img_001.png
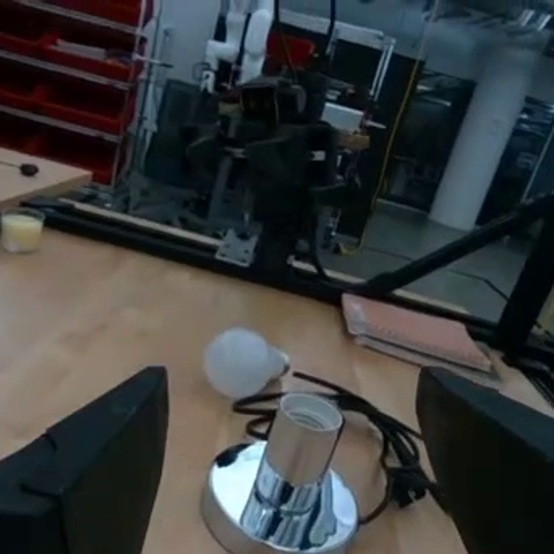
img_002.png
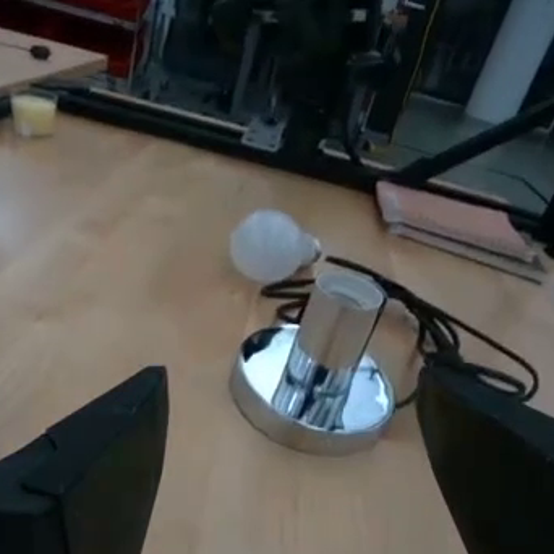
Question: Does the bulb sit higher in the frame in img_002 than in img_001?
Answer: yes

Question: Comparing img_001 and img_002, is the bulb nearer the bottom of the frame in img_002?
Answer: no

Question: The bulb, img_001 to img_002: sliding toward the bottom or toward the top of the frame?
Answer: toward the top

